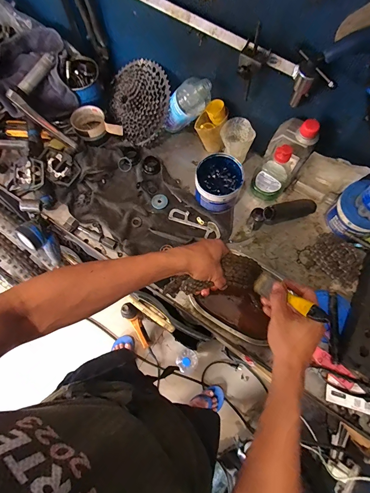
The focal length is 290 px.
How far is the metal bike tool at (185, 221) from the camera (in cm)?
65.1
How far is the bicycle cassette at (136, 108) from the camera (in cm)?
67.9
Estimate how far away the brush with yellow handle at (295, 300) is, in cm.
46.3
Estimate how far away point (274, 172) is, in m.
0.583
